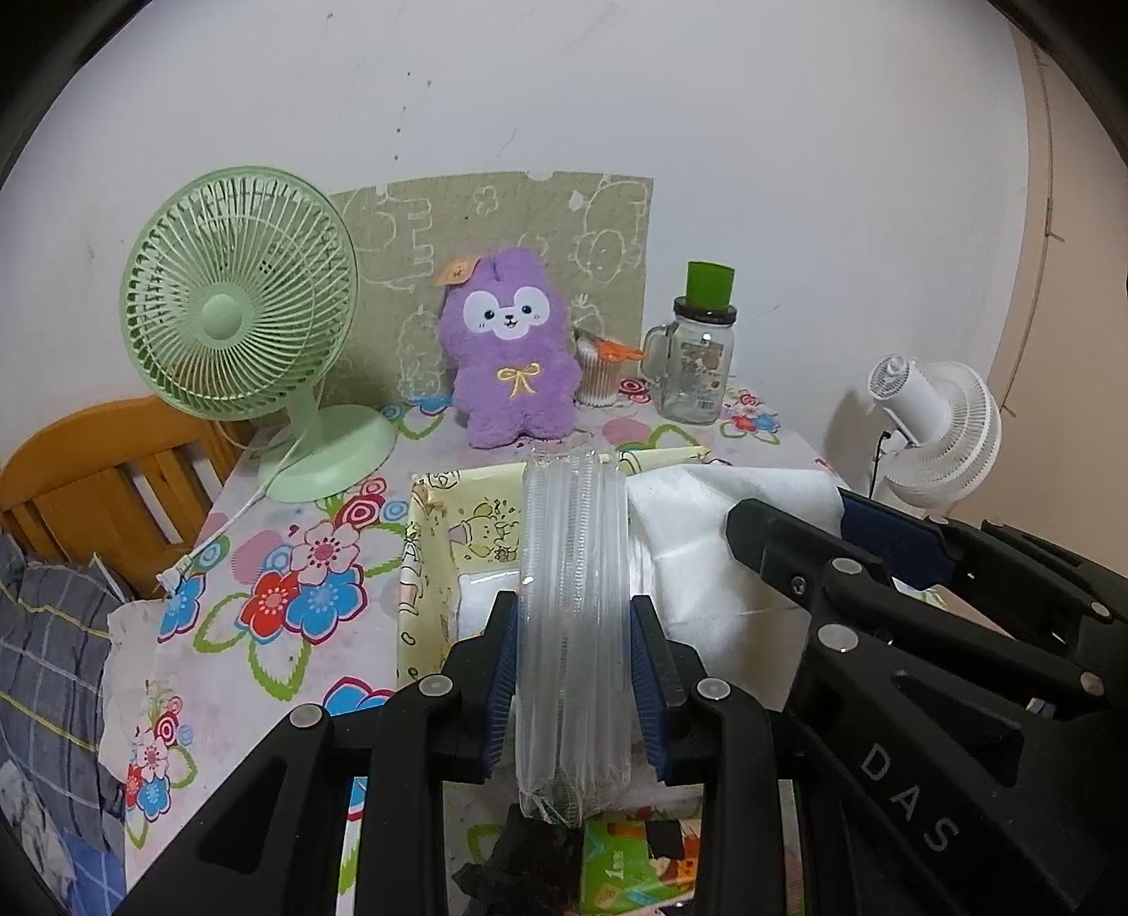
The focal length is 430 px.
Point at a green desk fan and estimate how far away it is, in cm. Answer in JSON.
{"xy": [240, 275], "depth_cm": 21.0}
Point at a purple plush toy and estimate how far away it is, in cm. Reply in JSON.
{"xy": [503, 325], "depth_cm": 41.3}
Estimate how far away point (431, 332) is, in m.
0.493
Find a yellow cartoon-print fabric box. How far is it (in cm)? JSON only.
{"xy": [464, 516], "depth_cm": 27.1}
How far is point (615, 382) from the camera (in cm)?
51.4
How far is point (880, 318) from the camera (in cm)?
61.2
